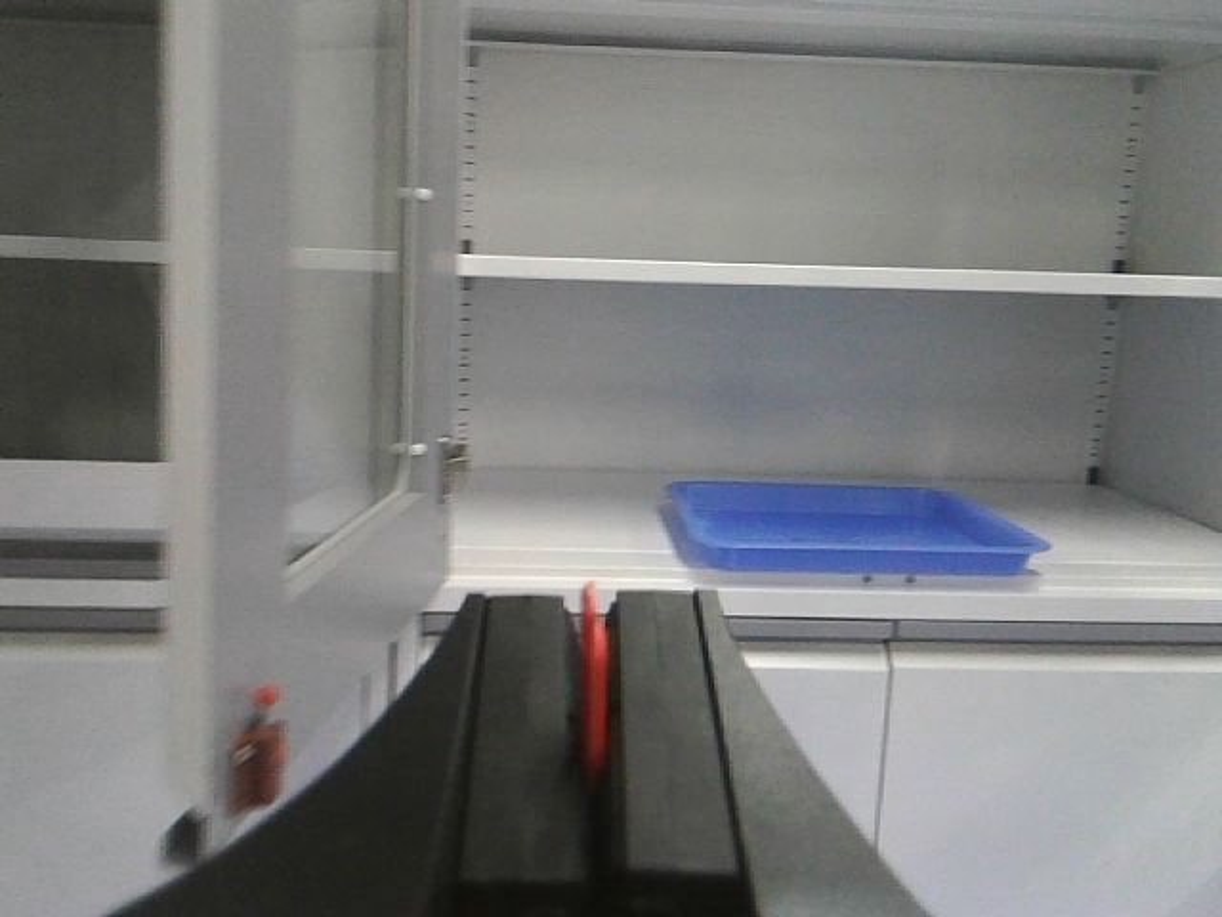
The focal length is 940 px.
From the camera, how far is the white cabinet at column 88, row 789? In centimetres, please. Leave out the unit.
78.2

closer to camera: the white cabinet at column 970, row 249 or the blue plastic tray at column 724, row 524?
blue plastic tray

